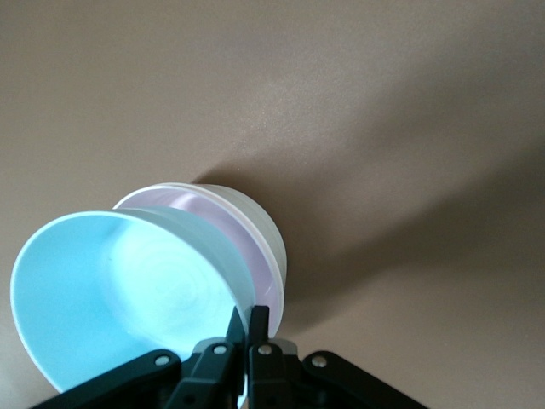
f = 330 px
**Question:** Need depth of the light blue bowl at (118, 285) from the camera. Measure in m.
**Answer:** 0.192 metres, roughly.

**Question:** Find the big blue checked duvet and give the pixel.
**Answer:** I don't see a big blue checked duvet.

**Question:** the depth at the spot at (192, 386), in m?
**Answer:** The camera is 0.092 metres from the spot at (192, 386).

